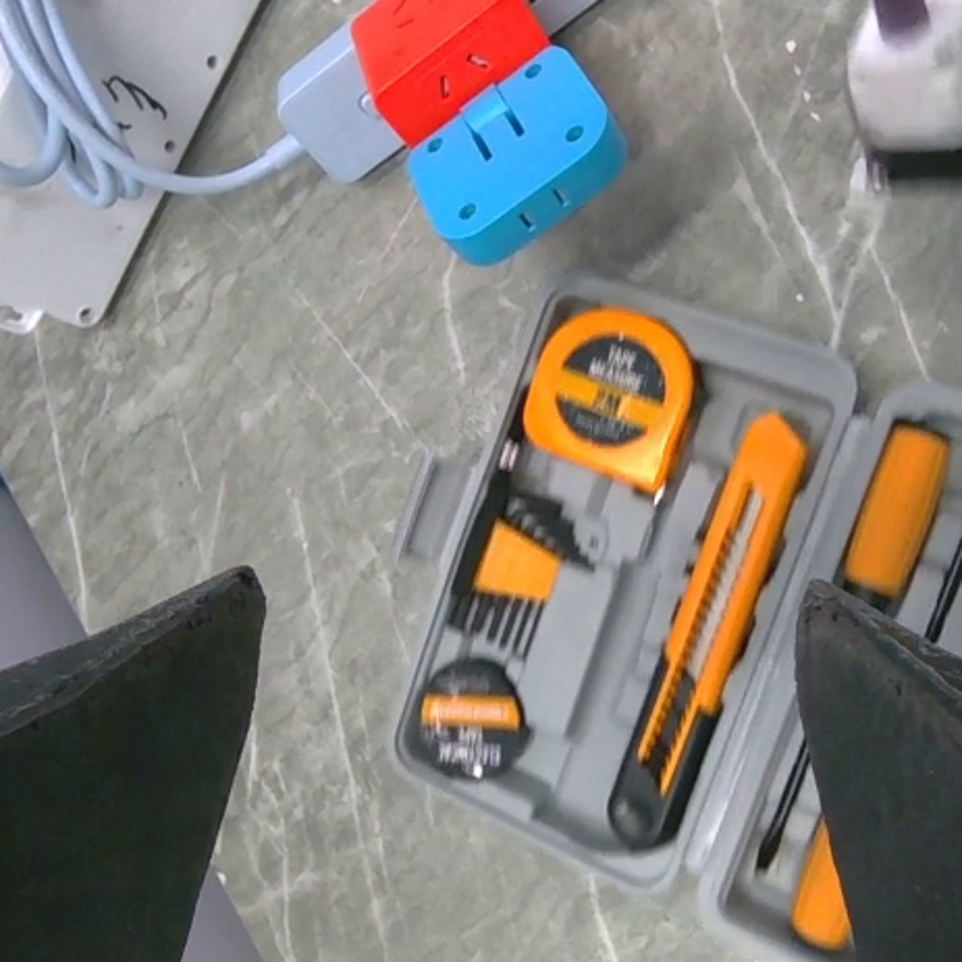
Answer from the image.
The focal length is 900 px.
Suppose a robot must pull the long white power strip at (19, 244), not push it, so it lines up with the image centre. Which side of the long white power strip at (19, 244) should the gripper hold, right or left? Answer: right
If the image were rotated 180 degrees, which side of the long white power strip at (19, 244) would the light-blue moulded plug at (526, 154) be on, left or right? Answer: left
